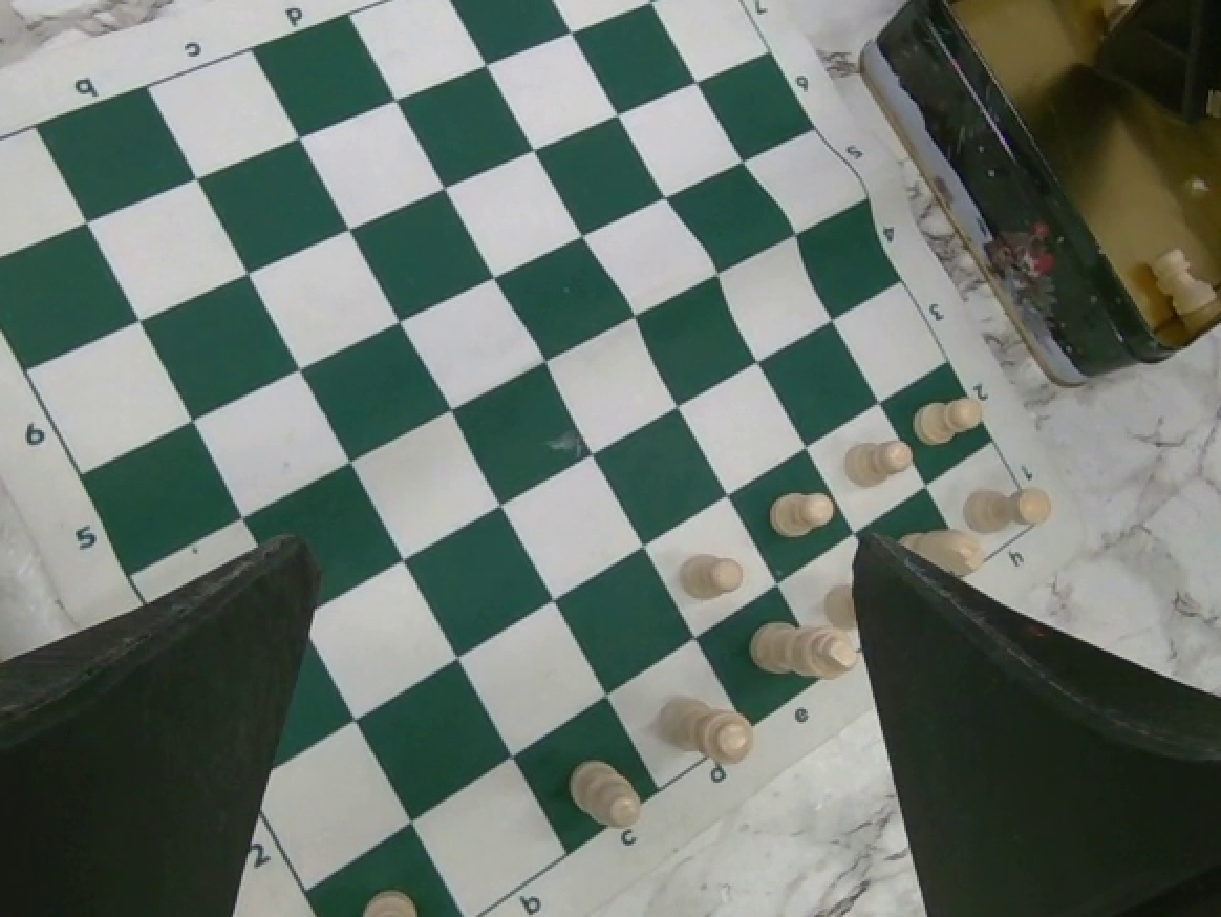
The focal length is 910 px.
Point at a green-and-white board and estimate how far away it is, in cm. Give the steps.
Pixel: (441, 326)
Edges: (65, 603), (891, 159)
Size in pixels = sqrt((891 - 65)^2 + (603 - 159)^2) = 938 px
Real size ≈ 33.3 cm
Depth = focal length * real size / size in pixels = 910 * 33.3 / 938 = 32.3 cm
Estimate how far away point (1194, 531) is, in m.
0.383
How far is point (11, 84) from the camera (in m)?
0.295
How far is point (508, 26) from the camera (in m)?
0.343
